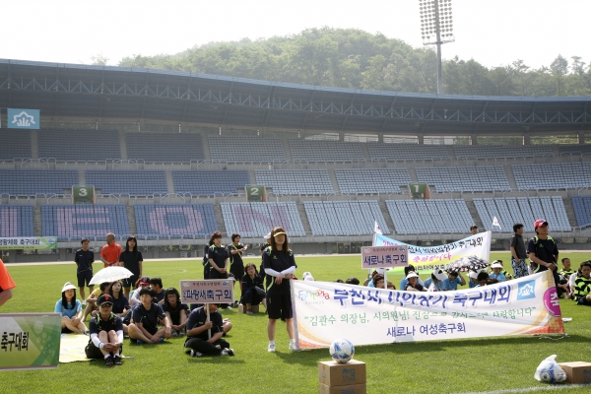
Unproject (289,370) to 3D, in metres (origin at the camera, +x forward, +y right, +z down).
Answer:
(8.78, -0.09, 2.39)

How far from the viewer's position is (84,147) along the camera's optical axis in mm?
57562

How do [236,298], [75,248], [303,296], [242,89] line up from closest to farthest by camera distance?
[303,296]
[236,298]
[75,248]
[242,89]

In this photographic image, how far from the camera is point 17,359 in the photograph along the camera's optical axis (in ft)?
20.7

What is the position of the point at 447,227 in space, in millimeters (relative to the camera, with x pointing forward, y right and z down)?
(56375, 13404, 2646)

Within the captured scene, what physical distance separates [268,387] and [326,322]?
8.30 feet

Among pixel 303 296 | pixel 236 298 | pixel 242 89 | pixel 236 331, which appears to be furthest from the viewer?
pixel 242 89

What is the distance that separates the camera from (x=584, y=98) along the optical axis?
5828cm

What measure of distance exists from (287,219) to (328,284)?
1780 inches

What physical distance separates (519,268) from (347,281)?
13.0 feet

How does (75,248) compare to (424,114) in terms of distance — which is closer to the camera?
(75,248)

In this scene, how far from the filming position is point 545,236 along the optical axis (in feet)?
40.8

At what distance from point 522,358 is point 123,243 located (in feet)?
142

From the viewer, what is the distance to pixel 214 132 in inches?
2502

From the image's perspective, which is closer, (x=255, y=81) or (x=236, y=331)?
(x=236, y=331)

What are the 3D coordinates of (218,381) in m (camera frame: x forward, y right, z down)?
(8.24, -1.00, 2.38)

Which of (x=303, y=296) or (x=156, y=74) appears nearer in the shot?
(x=303, y=296)

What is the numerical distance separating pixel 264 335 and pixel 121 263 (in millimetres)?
5420

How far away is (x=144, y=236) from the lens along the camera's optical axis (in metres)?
50.0

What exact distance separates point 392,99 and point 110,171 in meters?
26.4

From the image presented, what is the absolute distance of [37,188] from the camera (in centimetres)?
5297

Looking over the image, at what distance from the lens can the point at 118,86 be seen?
53.9m

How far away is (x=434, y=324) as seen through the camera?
1058 cm
